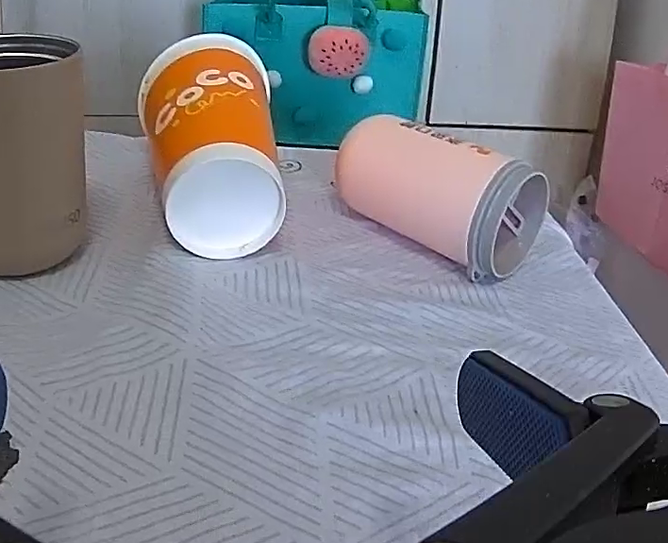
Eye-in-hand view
So which is further, pixel (561, 30) or pixel (178, 50)? Reply in plain English. That's pixel (561, 30).
So which is further, pixel (521, 432) or pixel (162, 391)? Reply in plain English. That's pixel (162, 391).
So which is further, pixel (137, 409) or pixel (21, 505)? Reply in plain English. That's pixel (137, 409).
How far off is pixel (238, 375) from whoever took this picture in mm? Reply in plain English. The depth is 268 millimeters.
Estimate the real-world distance between pixel (162, 391) and pixel (178, 50). Answer in mm. Reply in plain English. About 236 millimeters apart.
